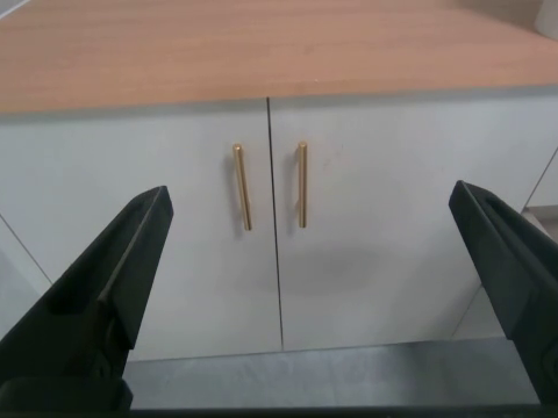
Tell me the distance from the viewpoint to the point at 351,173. Somewhere near 53.9 cm.
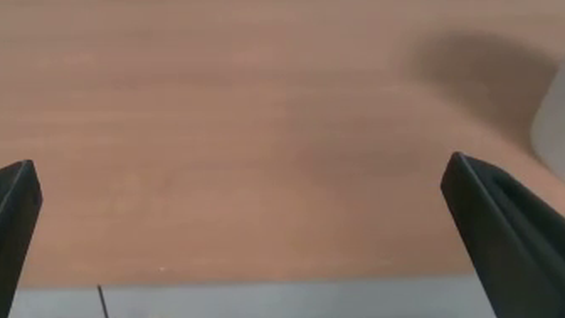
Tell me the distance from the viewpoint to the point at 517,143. Somewhere near 53.2 cm.
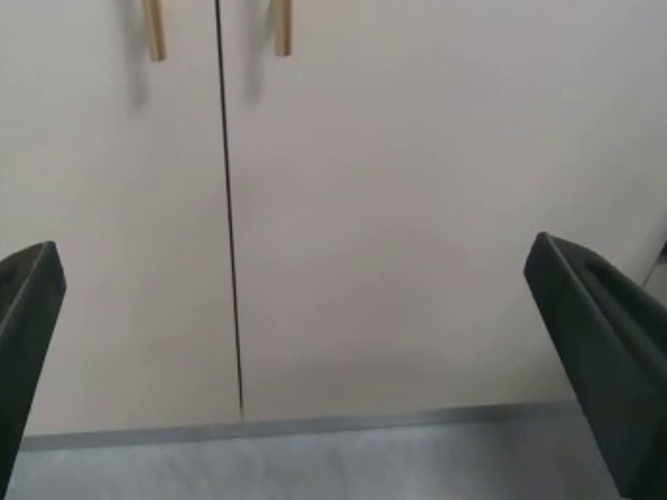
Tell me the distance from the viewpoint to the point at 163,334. Somewhere near 61.6 cm.
